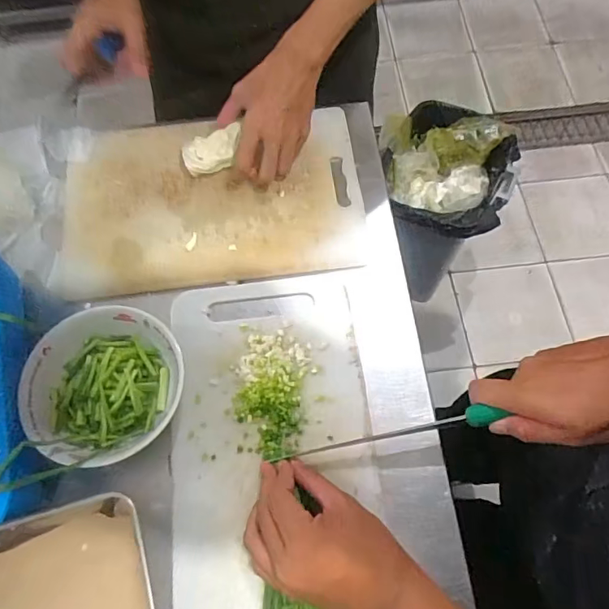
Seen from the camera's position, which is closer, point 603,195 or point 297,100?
point 297,100

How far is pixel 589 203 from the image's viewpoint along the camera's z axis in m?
1.58

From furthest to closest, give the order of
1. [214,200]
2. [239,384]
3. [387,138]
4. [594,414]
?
[387,138], [214,200], [239,384], [594,414]

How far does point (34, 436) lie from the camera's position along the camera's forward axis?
0.45 m

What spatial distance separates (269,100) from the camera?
1.720 feet

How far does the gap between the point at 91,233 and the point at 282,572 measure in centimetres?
41.7

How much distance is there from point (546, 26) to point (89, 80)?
6.399 ft

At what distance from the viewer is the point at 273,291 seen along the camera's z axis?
54.6 cm

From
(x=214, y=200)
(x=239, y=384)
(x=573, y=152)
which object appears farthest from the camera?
(x=573, y=152)

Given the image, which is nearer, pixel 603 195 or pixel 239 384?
pixel 239 384

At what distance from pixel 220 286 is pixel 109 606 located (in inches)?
12.57

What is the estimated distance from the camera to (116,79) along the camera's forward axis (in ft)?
1.91

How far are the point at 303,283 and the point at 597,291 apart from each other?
4.356ft

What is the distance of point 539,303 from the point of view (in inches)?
59.15

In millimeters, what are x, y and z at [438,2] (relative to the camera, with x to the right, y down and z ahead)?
(506, -1136, 1853)

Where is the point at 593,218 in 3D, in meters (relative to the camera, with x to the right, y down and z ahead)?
(0.917, -0.274, 1.559)

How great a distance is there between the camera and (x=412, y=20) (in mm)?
1803

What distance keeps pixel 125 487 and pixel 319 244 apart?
1.095ft

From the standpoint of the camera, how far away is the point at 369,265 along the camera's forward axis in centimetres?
56.0

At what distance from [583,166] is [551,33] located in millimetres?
606

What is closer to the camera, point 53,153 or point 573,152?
point 53,153

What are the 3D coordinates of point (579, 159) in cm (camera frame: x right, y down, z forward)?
(94.6, -49.9, 169.3)

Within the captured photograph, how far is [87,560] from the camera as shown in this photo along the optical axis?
44.2 cm
